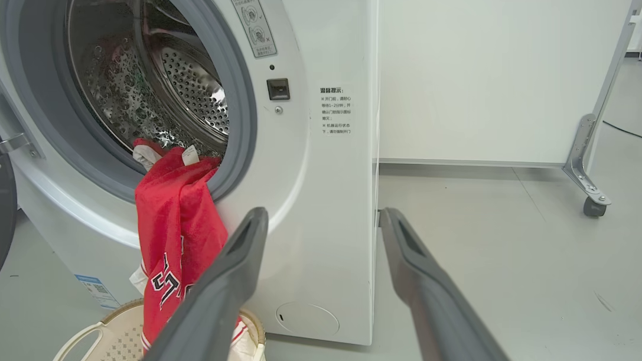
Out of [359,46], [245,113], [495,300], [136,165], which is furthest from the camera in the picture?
[495,300]

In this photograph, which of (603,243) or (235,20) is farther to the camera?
(603,243)

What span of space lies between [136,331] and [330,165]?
45.8 cm

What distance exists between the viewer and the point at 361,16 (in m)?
0.25

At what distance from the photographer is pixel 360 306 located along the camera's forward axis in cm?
44.0

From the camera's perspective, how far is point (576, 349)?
0.48 meters

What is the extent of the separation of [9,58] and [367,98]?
42.9cm

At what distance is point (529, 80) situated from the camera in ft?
2.59

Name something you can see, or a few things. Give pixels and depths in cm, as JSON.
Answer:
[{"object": "black caster", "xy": [595, 206], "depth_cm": 76.4}, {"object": "slanted metal leg", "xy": [580, 167], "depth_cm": 86.8}, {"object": "white partition", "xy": [466, 67], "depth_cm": 80.3}]

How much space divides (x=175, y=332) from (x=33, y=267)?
1.09m

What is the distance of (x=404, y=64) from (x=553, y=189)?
61.5 centimetres

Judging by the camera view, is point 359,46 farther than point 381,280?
No

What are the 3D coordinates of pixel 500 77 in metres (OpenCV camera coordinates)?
(0.472, -0.271, 0.800)

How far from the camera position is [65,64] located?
406 mm

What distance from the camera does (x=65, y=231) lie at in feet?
1.51

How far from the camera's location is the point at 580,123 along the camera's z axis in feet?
2.68

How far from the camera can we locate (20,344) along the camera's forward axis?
1.812 ft

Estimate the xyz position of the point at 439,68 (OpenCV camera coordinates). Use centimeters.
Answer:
(31.6, -30.1, 81.7)
